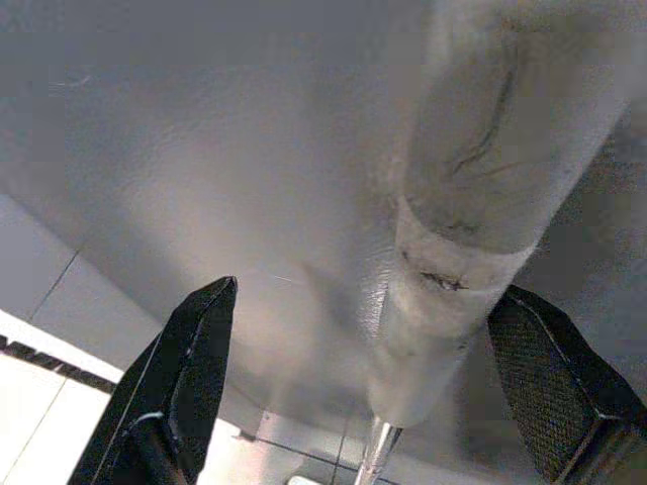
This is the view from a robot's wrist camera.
1. Roughly how far is the spot at pixel (603, 463) from the thick handle at (454, 232) in the actual scene?
Options: 4.6 cm | 2.3 cm | 1.1 cm
4.6 cm
2. How far back from the lens is the thick handle at (454, 232)?
Options: 3.9 cm | 7.9 cm
7.9 cm
3. How far does the camera sit from the spot at pixel (149, 422)?
Options: 6.5 cm | 3.4 cm
6.5 cm
4. Estimate depth: the spot at pixel (313, 114).
Options: 8.5 cm | 4.5 cm
8.5 cm
5. i need the depth for the spot at pixel (385, 389)
Options: 13.0 cm | 7.6 cm | 4.5 cm | 22.1 cm
13.0 cm
6. Distance, the spot at pixel (340, 141) to the spot at pixel (496, 189)?
Options: 1.9 cm | 3.7 cm
3.7 cm
